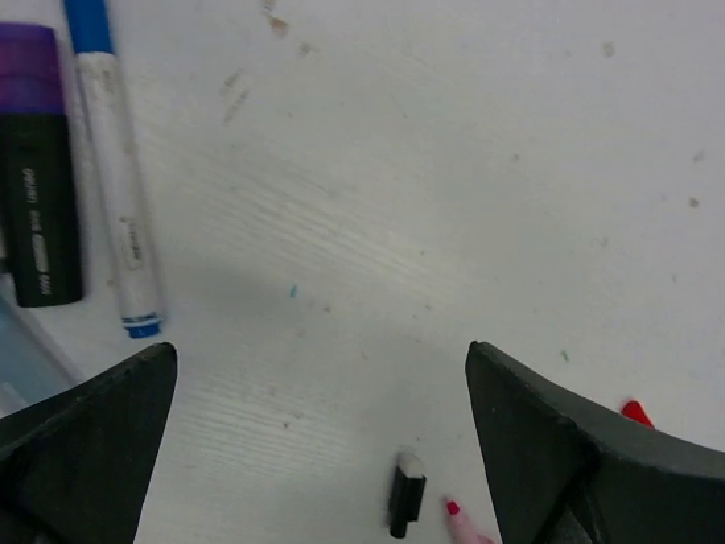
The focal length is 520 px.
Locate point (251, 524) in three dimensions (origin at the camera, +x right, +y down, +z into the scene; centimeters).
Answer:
(-5.3, 12.0, 24.3)

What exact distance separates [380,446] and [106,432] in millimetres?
179

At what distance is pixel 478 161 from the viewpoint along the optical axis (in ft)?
0.860

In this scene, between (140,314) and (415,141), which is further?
(415,141)

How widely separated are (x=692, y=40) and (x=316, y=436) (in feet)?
1.012

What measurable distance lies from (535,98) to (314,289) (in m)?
0.153

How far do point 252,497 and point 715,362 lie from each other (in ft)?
0.968

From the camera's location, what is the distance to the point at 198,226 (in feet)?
0.731

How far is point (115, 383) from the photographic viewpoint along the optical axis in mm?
108

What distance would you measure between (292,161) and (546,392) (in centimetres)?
16.3

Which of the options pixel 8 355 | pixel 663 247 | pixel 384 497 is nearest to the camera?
pixel 8 355

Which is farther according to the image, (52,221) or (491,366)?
(52,221)

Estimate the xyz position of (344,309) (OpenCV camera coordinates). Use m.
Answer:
(-0.009, 0.018, 0.247)

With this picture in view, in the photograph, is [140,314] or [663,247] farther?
[663,247]

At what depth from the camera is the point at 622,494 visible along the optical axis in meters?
0.069

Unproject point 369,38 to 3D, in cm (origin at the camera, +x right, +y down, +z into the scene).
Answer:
(0.3, -10.8, 23.8)

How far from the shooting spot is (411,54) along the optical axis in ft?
0.805

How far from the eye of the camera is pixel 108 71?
0.195m

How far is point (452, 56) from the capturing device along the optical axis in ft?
0.826

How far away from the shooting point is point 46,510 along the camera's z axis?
8.1cm

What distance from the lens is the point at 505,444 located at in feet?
0.387

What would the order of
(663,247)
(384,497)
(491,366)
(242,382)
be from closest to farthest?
(491,366)
(242,382)
(384,497)
(663,247)

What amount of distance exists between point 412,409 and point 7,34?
23.4 cm
